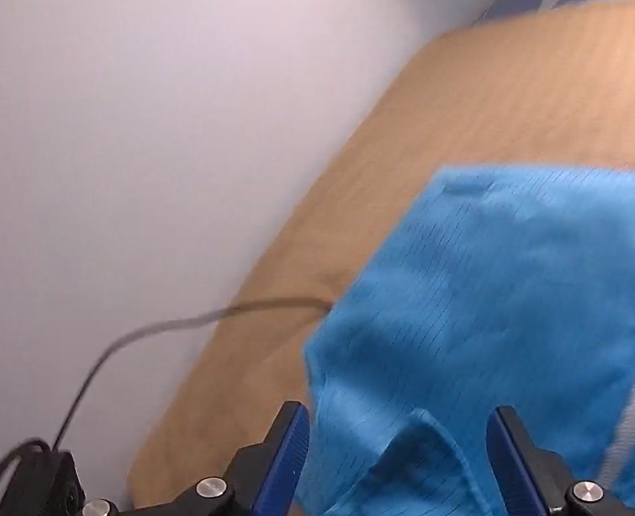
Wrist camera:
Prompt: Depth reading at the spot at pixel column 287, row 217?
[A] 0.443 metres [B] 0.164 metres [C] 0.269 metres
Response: A

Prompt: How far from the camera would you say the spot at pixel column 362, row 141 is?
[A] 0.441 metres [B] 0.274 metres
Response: A

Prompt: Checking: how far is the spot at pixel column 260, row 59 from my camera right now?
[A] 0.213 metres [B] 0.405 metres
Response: B

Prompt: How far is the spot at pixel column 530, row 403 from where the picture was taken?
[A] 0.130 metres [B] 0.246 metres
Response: A

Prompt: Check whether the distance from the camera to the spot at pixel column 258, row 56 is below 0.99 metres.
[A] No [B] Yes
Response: B

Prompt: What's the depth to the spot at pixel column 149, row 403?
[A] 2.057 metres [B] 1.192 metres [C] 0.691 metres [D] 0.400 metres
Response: D

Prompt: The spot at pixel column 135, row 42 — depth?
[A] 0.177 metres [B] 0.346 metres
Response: B

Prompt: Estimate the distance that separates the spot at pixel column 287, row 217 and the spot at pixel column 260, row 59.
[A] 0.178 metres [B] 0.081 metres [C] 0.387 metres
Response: A

